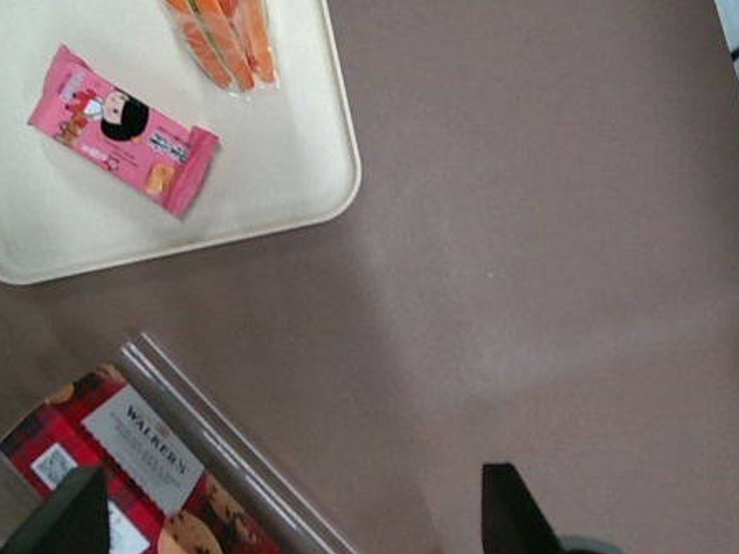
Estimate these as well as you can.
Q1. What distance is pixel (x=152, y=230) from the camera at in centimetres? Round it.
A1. 42

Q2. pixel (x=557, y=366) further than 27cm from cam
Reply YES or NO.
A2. YES

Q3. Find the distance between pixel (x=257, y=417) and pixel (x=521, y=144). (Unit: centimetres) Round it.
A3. 26

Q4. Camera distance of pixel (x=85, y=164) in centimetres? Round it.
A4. 42

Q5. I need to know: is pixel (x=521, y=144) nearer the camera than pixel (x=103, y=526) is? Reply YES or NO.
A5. NO

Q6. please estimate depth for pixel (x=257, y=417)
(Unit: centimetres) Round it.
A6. 44

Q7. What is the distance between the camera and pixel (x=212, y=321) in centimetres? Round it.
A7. 44

